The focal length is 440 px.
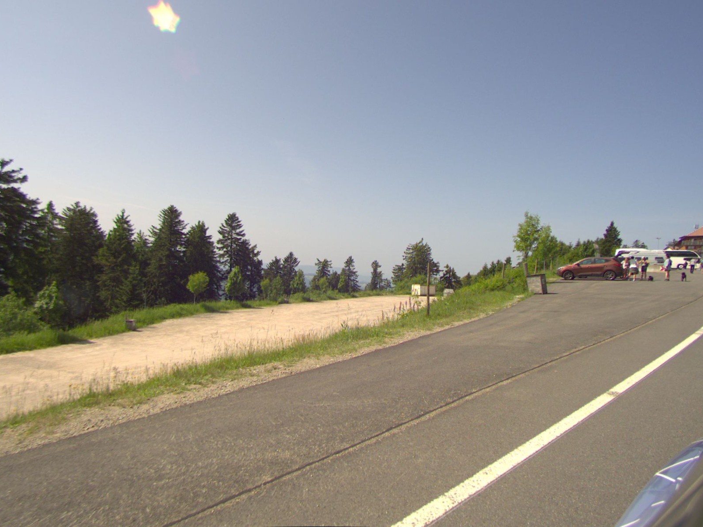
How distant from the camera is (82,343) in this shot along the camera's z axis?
31.6 meters

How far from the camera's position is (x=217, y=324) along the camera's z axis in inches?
1745

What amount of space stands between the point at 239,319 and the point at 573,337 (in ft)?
141

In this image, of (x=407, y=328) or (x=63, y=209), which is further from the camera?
(x=63, y=209)

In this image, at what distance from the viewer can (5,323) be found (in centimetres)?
3310

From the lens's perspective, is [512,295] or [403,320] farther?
[512,295]

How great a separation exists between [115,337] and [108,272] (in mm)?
34583

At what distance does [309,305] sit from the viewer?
67638 millimetres

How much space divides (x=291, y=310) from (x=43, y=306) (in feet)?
106

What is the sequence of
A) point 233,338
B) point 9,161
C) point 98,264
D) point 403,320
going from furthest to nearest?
1. point 98,264
2. point 9,161
3. point 233,338
4. point 403,320

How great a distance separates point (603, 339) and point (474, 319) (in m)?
4.17

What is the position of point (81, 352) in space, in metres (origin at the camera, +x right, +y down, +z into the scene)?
(-18.41, 5.86, 28.52)

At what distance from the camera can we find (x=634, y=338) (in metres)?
8.73

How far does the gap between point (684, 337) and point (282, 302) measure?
2529 inches

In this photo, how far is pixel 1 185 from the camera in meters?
47.2

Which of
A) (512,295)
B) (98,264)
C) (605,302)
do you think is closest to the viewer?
(605,302)

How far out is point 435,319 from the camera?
42.8ft

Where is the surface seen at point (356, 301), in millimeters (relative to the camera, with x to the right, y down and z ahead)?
(786, 6598, 79848)

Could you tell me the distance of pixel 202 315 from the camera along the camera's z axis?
50687mm

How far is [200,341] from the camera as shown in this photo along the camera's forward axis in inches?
1377

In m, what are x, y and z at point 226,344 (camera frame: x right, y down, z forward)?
(-10.06, 6.23, 34.39)

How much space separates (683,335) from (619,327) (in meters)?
1.13

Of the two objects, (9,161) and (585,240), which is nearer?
(9,161)
